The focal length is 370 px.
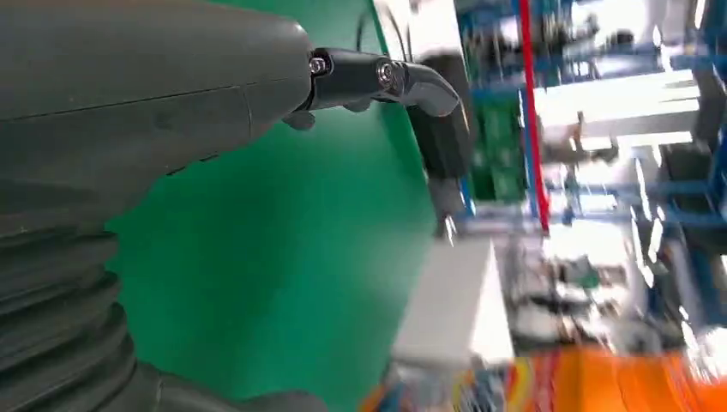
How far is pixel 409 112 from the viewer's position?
809 mm

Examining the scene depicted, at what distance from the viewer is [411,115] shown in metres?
0.798
